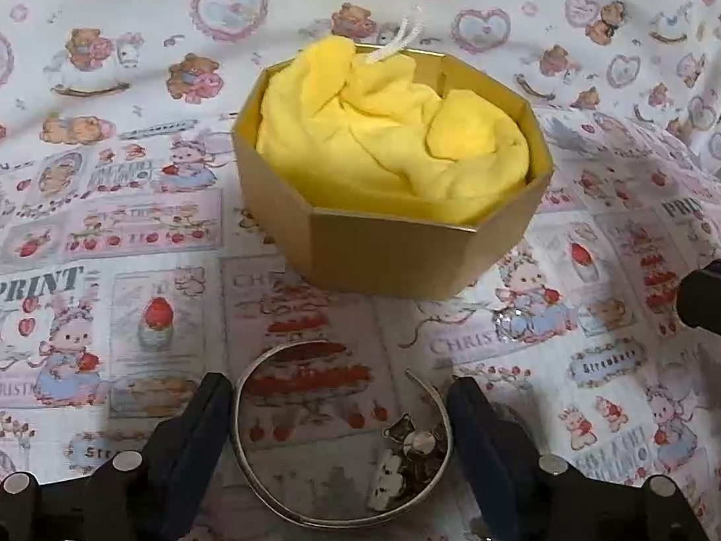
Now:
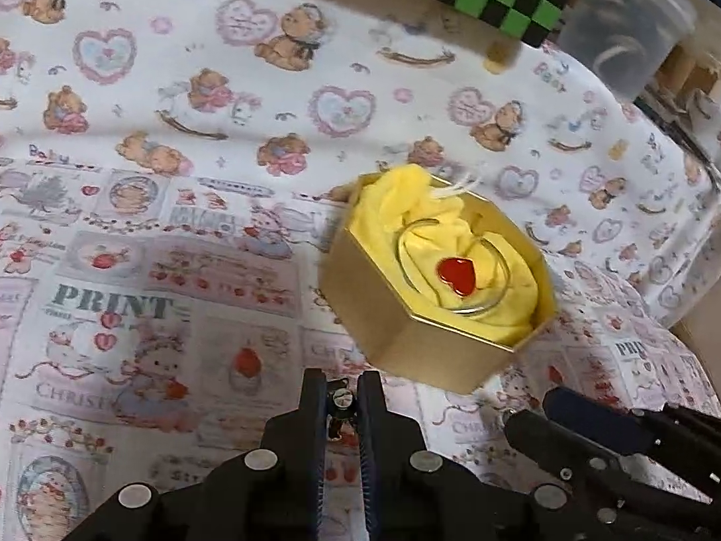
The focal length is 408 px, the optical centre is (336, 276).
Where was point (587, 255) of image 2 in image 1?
[609, 105]
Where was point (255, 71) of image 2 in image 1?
[121, 10]
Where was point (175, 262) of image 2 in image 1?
[87, 227]
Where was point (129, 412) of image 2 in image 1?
[46, 393]
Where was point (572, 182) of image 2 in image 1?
[556, 16]
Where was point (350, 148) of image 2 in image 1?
[260, 46]
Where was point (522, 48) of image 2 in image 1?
out of view
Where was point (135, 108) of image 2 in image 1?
[33, 95]
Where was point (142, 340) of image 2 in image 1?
[56, 316]
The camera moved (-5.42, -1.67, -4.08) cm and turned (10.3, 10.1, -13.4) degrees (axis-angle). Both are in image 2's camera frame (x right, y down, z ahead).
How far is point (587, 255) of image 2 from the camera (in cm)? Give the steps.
Same point in image 1: (609, 105)
Lens distortion: too large to triangulate
Estimated depth ≈ 33.2 cm
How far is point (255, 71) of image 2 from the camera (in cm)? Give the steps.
Same point in image 1: (121, 10)
Lens distortion: too large to triangulate
Estimated depth ≈ 18.3 cm
